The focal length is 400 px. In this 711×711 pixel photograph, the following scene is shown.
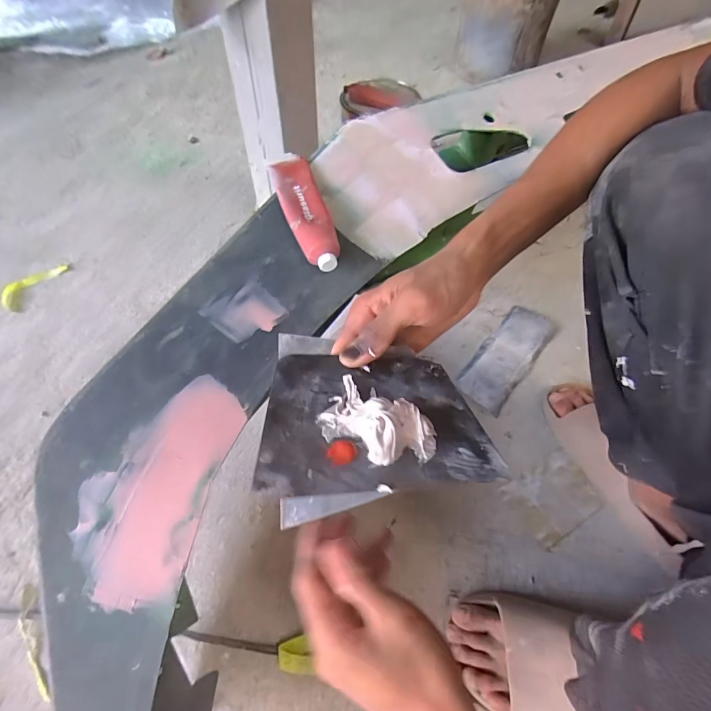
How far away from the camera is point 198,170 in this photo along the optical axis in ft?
3.613

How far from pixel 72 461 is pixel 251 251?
256 mm

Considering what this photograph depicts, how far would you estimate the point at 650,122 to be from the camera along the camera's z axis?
304mm

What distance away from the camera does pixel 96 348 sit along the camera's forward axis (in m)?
0.725

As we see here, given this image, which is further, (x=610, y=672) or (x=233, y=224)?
(x=233, y=224)

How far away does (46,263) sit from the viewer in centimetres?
90.2

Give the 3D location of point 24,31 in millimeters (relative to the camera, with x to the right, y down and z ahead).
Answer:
(-1617, -1584, 1947)

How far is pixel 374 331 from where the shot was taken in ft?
0.846

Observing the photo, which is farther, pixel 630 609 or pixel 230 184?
pixel 230 184

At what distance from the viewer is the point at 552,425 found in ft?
2.078

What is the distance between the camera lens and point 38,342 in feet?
2.467

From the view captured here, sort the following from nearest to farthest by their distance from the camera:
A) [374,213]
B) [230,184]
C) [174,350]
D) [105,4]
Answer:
[174,350], [374,213], [230,184], [105,4]

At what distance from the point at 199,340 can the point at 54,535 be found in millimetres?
192

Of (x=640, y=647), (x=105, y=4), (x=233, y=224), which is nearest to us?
(x=640, y=647)

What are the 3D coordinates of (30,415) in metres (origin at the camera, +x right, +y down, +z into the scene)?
(-0.532, 0.098, 0.653)

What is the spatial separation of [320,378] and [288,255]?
0.225 m

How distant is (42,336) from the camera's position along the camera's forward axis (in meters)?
0.758

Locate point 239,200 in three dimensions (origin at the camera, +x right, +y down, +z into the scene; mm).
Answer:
(-293, -392, 1004)

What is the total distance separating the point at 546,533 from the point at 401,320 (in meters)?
0.466

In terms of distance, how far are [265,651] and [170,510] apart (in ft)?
0.895

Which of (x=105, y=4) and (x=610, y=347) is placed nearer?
(x=610, y=347)

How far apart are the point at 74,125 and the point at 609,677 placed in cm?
185.4

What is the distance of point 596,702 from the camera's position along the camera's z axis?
14.3 centimetres
